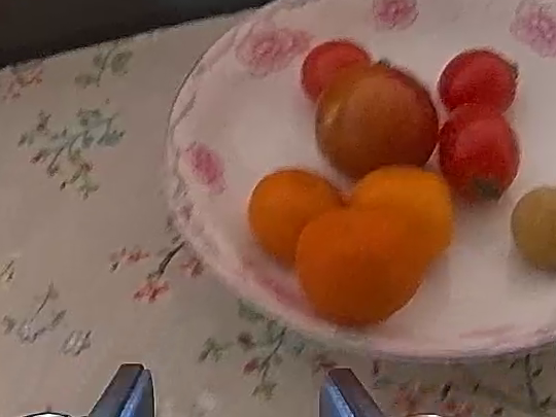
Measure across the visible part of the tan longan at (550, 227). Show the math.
Actual size ≈ 2.7 cm
Edges: (550, 186), (550, 273)
Size in pixels = 273 − 186 = 87 px
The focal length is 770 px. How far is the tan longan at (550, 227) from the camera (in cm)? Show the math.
Distance = focal length × actual size ÷ size in pixels = 770 × 2.7 ÷ 87 = 23.9 cm
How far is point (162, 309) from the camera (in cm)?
25.8
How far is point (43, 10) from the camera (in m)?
0.342
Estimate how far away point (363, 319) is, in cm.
20.8
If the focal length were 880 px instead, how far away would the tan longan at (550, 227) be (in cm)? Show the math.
Distance = focal length × actual size ÷ size in pixels = 880 × 2.7 ÷ 87 = 27.3 cm
